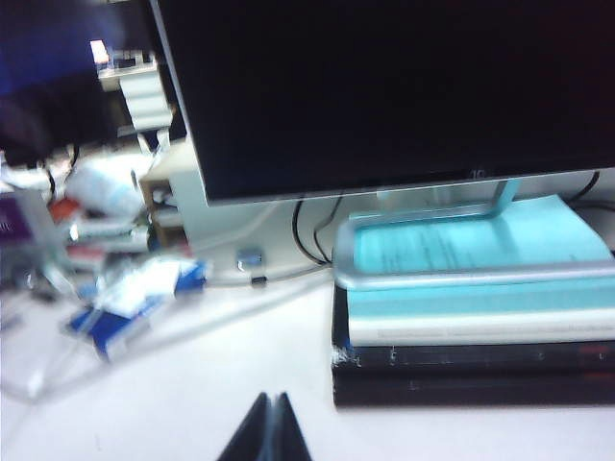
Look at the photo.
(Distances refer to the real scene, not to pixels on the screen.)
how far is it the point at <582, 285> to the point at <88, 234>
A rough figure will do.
about 68 cm
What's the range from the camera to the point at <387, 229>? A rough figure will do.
about 52 cm
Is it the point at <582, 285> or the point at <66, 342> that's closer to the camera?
the point at <582, 285>
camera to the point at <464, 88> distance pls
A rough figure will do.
about 37 cm
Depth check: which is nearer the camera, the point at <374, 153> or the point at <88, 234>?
the point at <374, 153>
